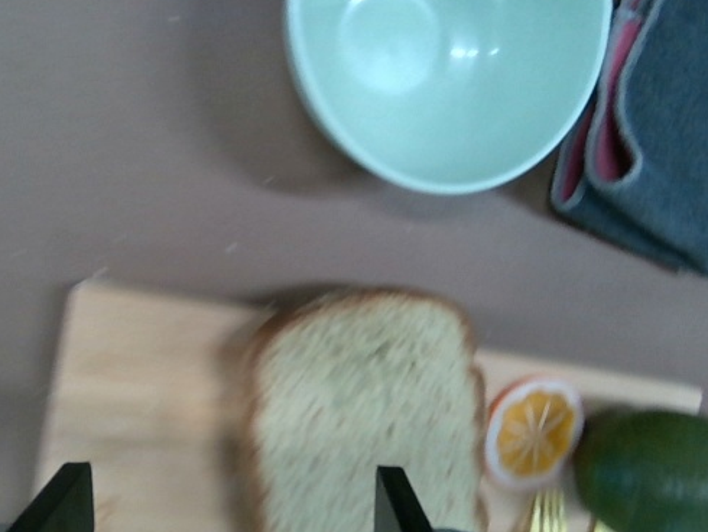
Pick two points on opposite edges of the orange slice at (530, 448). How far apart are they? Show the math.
Real span: about 5.8 cm
Opposite edges: (524, 489), (542, 378)
Span in the image = sqrt((542 - 524)^2 + (489 - 378)^2) = 112 px
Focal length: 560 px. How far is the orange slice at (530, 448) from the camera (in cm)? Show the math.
Depth = focal length * real span / span in the image = 560 * 5.8 / 112 = 29.0 cm
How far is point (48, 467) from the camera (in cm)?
22.6
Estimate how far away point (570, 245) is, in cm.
28.2
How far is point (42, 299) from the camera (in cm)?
22.5
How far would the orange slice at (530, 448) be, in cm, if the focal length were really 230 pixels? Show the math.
Depth = focal length * real span / span in the image = 230 * 5.8 / 112 = 11.9 cm
